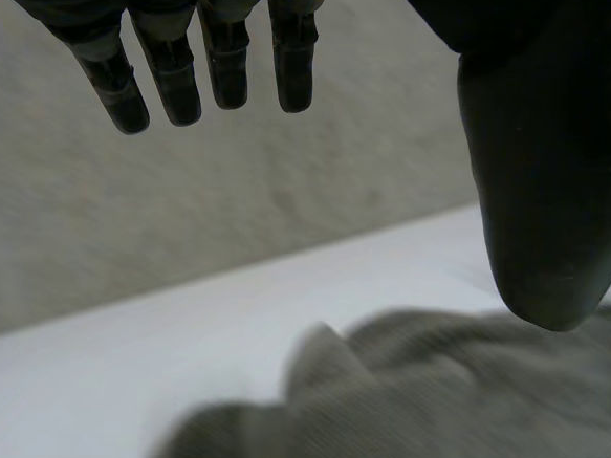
The image puts the spot at pixel (443, 382) at a depth of 28.7 centimeters.
Along the camera's viewing axis, the spot at pixel (591, 355) is 33.2 centimeters out.
From where the picture was taken, the spot at pixel (331, 199) is about 77.8 centimeters away.
The real-world distance between the spot at pixel (97, 268) and the spot at pixel (363, 330) is approximately 48.0 centimeters.
Seen from the camera, the spot at pixel (363, 330) lies at a depth of 40.0 centimeters.
From the lens, the spot at pixel (42, 415) is about 41.2 centimeters away.
